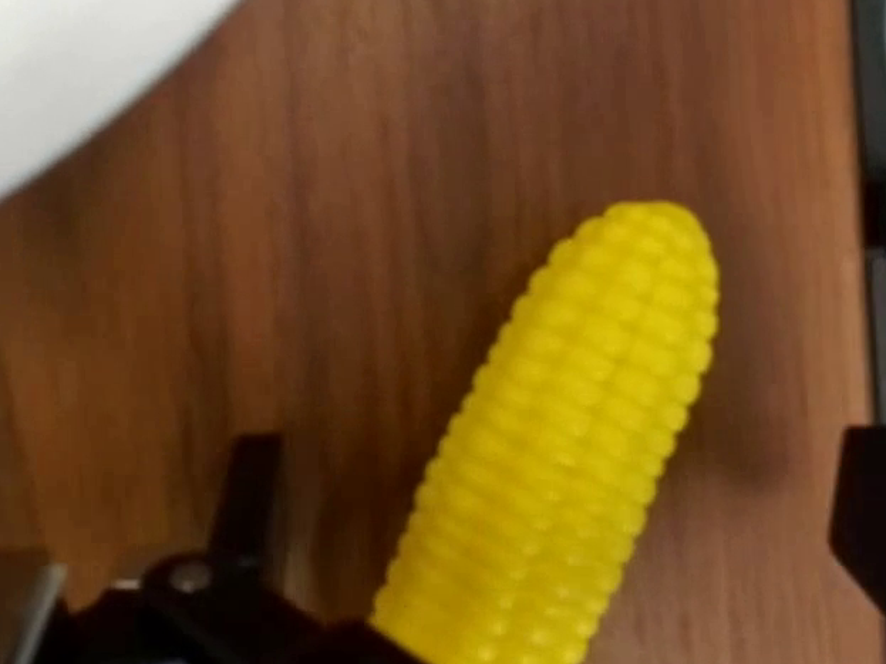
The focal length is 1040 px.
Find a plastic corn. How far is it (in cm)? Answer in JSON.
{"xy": [548, 465], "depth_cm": 14.8}
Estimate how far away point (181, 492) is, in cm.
16.1
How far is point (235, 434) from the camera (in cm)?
16.1
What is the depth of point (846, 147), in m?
0.174
